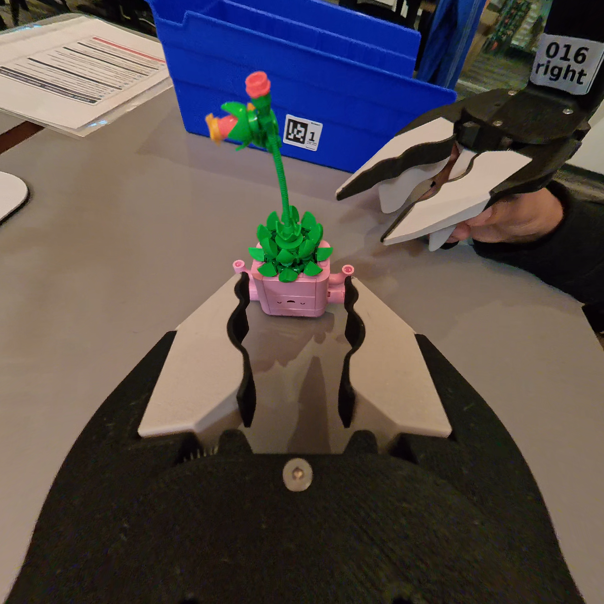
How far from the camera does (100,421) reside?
6.3 centimetres

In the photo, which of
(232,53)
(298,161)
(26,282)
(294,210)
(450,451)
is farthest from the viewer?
(298,161)

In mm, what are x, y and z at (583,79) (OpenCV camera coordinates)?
(175, -139, 157)

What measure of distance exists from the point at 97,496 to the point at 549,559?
83 mm

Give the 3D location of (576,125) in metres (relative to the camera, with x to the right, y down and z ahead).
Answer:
(0.172, -0.110, 0.158)

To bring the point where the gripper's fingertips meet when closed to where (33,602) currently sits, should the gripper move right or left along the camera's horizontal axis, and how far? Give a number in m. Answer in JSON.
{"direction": "left", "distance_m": 0.041}

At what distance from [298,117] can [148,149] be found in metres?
0.162

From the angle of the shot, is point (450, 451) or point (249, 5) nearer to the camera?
point (450, 451)

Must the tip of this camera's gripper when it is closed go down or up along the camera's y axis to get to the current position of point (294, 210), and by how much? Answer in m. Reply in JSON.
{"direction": "up", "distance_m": 0.038}

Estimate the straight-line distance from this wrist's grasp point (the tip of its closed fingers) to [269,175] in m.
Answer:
0.187

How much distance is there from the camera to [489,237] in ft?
0.839

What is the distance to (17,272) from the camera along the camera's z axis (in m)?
0.172

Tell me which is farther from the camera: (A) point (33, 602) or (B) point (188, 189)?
(B) point (188, 189)

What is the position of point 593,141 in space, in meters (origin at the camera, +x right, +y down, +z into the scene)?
(2.344, -1.287, 2.036)

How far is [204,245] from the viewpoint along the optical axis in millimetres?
215

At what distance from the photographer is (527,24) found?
4135mm

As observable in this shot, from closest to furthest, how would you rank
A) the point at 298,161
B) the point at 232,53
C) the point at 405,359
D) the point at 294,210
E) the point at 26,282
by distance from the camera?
the point at 405,359
the point at 294,210
the point at 26,282
the point at 232,53
the point at 298,161

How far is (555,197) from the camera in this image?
23.3 cm

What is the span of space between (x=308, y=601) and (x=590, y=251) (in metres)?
0.355

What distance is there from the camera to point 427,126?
0.187 metres

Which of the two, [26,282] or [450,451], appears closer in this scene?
[450,451]

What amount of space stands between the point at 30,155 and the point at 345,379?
337 mm

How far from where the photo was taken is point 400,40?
0.351 metres

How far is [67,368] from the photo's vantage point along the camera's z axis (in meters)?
0.148

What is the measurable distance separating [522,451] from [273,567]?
217 mm

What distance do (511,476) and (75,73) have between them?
1.732 feet

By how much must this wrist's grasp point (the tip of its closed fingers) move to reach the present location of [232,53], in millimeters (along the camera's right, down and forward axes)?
(-62, -208, 74)
